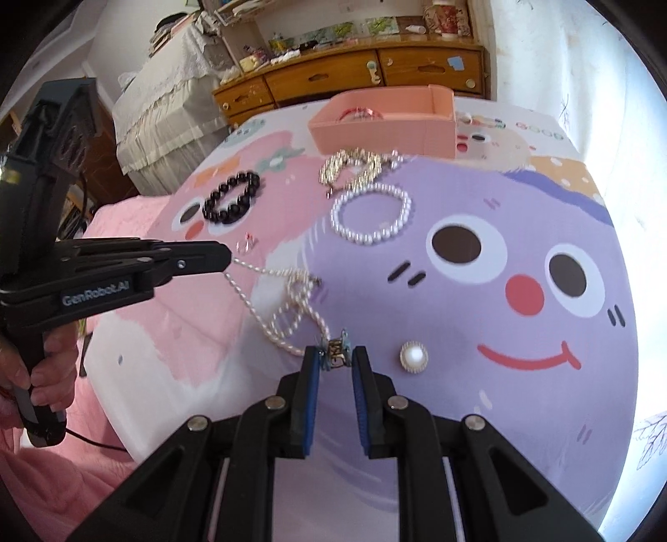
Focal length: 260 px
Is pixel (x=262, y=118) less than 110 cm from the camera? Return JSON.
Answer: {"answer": true}
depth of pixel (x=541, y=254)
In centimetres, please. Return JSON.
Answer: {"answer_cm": 15.3}
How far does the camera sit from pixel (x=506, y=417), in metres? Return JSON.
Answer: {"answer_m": 0.113}
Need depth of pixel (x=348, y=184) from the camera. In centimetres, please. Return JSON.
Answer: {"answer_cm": 24.9}
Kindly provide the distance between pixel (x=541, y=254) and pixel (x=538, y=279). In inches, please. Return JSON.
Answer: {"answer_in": 1.0}
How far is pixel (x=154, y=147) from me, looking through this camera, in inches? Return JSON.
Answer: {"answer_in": 46.9}
